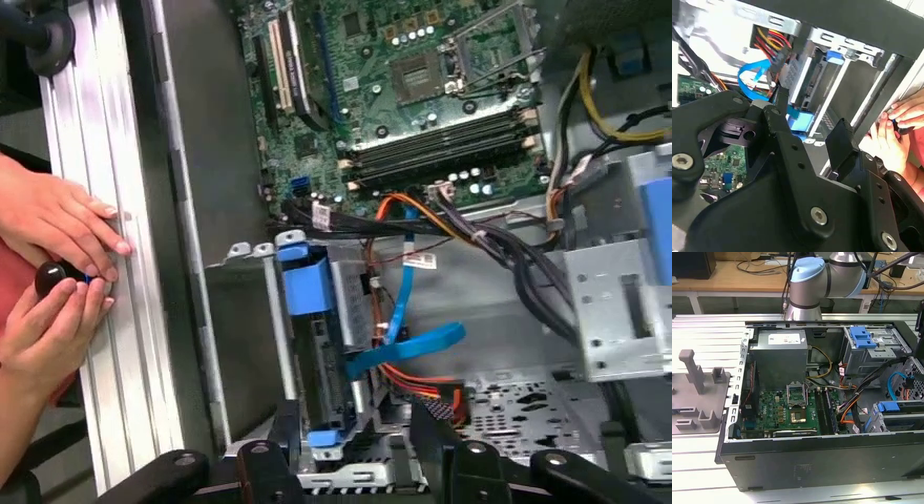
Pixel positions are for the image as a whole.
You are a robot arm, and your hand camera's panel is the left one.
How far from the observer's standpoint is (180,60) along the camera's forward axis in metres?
0.274

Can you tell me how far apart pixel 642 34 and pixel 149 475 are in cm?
40.4

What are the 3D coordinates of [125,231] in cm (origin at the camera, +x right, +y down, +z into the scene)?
(-24.3, -3.1, 48.2)

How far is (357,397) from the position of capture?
23.9cm

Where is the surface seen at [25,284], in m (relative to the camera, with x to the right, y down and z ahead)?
(-0.451, 0.038, 0.599)

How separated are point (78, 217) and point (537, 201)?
0.477 meters

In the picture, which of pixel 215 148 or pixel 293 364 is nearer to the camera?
pixel 293 364

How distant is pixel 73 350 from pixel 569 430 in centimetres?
48.3

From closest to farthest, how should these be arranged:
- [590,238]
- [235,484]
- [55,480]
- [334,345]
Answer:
[235,484] < [334,345] < [590,238] < [55,480]

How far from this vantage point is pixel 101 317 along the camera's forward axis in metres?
0.481

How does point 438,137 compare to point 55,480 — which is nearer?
point 438,137

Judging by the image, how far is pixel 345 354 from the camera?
0.246 m

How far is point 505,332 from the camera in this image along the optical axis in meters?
0.354

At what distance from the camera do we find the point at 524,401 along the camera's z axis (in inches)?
11.71

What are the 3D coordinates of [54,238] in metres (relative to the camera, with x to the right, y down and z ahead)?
(-0.306, -0.022, 0.450)

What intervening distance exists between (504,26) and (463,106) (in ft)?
0.235

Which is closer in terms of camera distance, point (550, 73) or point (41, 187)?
point (550, 73)

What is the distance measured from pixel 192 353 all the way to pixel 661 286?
0.240 metres

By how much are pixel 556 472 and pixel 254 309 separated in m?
0.271

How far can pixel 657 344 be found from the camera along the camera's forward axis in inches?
7.17

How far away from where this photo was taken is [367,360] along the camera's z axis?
0.190 metres

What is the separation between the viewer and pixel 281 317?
246 millimetres

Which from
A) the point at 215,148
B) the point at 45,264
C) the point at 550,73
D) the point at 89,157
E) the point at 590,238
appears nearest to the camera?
the point at 590,238
